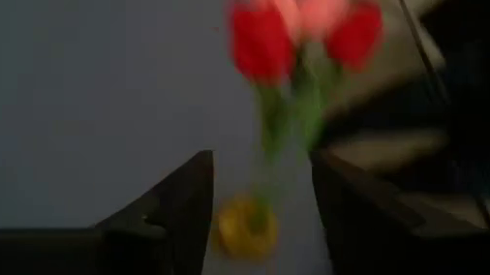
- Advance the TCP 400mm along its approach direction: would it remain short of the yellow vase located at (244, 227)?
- Nope
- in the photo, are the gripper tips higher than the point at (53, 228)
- Yep
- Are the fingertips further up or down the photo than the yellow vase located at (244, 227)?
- Up
